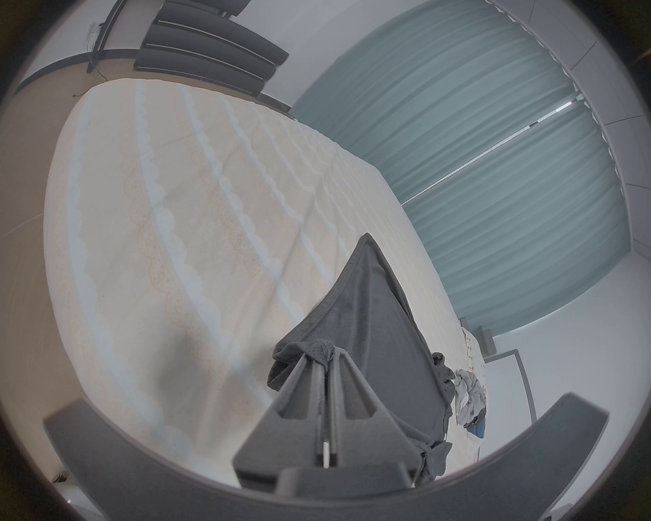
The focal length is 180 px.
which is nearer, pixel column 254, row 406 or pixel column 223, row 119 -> pixel column 254, row 406
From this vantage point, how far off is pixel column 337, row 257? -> approximately 26.9 cm
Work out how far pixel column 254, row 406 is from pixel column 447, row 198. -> approximately 169.3 cm
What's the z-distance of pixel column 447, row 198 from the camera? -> approximately 124.4 cm
